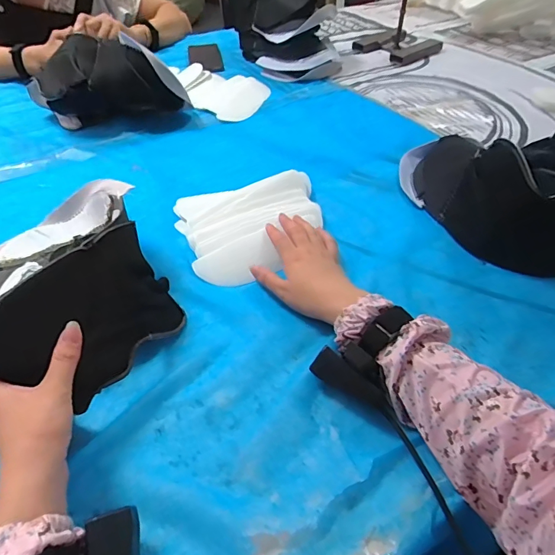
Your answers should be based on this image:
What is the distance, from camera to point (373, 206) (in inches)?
24.03

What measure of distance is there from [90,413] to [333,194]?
425mm

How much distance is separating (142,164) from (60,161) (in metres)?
0.144

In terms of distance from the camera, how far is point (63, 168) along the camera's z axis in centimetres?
68.5

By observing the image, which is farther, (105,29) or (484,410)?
(105,29)

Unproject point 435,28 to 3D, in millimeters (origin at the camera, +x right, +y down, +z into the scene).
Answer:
(394, -622, 1065)

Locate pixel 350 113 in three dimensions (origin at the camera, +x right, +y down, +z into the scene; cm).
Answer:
(13.6, -30.5, 79.4)

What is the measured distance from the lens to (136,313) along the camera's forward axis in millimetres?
408

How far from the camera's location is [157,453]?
37.0cm

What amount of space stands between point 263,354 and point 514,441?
22.9cm

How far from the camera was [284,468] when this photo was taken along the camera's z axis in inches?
14.34

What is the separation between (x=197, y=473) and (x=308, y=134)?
0.577 m

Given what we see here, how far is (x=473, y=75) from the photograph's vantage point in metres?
0.858

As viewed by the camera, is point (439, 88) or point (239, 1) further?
point (239, 1)

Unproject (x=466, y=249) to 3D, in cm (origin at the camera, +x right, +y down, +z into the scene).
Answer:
(24.1, -3.5, 54.3)

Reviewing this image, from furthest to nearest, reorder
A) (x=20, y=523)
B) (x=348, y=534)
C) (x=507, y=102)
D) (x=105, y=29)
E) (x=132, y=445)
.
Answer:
(x=105, y=29) > (x=507, y=102) > (x=132, y=445) > (x=348, y=534) > (x=20, y=523)

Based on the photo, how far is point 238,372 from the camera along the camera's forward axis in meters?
0.422

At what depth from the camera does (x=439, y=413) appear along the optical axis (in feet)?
1.155

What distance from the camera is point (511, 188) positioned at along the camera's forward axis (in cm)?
47.7

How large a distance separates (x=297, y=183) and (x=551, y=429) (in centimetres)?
42.5

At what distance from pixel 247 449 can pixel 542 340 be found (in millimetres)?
325

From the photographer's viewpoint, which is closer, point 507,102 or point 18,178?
point 18,178

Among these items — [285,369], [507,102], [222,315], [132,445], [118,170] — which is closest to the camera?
[132,445]
